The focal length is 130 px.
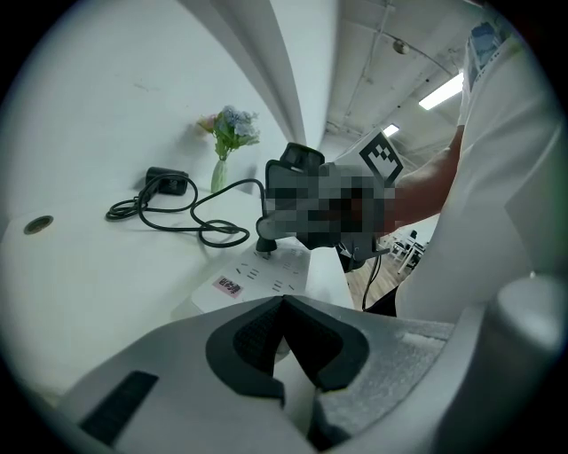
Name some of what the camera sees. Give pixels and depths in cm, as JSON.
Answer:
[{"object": "strip", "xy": [257, 277], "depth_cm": 14.0}]

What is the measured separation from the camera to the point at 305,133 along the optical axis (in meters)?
1.445

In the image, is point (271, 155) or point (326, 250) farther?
point (271, 155)

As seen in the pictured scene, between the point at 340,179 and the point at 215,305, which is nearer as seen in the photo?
the point at 215,305

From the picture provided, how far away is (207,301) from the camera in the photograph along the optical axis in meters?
0.093

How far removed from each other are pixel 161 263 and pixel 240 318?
14.4 cm

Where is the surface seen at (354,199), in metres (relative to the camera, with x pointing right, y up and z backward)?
(0.076, 0.030, -0.132)

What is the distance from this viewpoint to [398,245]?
301.4 centimetres

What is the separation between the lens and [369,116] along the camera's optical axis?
246.8 centimetres

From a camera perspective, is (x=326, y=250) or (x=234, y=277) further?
(x=326, y=250)

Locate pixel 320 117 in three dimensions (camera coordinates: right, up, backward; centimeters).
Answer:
(72.6, 215.5, -212.7)

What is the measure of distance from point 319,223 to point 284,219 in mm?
37

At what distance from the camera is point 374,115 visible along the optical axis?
2350mm

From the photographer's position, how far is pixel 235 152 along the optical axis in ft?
2.290

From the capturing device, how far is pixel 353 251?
0.166 m

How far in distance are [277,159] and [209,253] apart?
4.804 feet

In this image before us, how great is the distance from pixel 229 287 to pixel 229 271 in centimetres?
2.1

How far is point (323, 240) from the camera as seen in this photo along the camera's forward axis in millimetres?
208
